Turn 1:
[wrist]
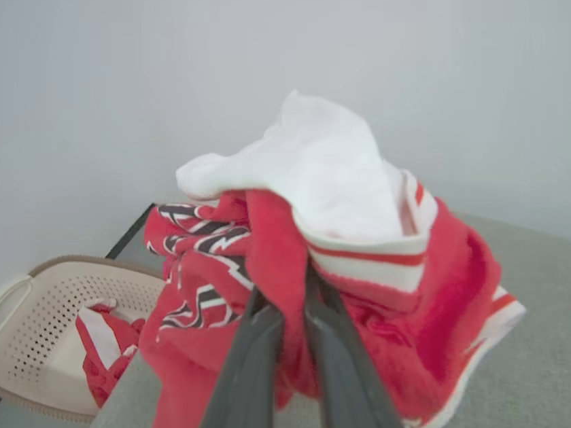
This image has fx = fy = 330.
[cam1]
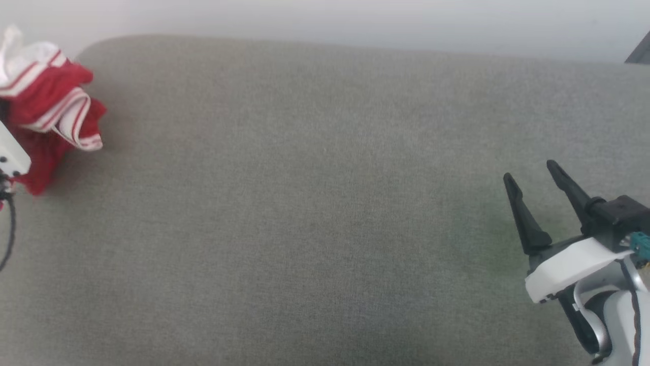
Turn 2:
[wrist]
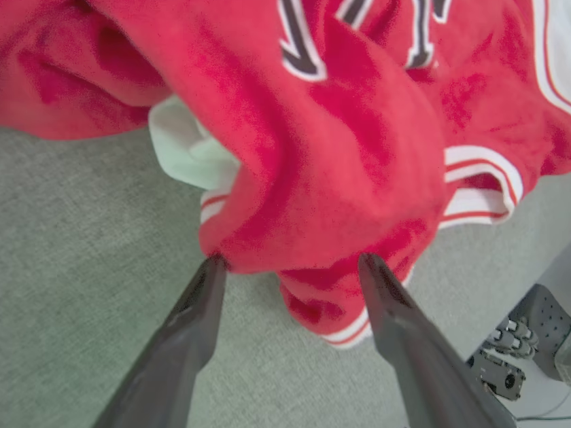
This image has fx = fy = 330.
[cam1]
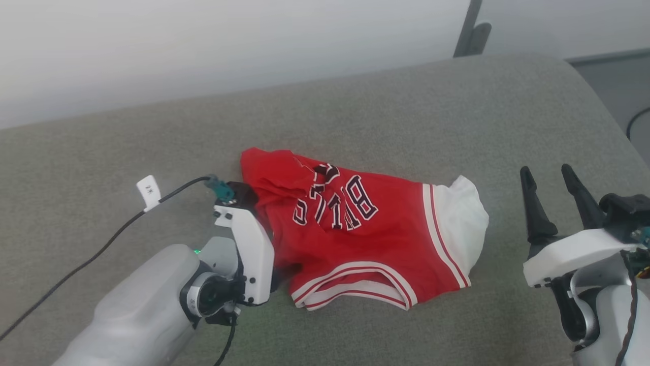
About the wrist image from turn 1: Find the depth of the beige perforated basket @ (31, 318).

About 541 mm.

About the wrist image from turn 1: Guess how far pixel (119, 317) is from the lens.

It's about 621 mm away.

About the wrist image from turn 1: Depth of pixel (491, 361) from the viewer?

It's roughly 268 mm from the lens.

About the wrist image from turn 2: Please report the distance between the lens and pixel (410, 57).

That's 132 mm.

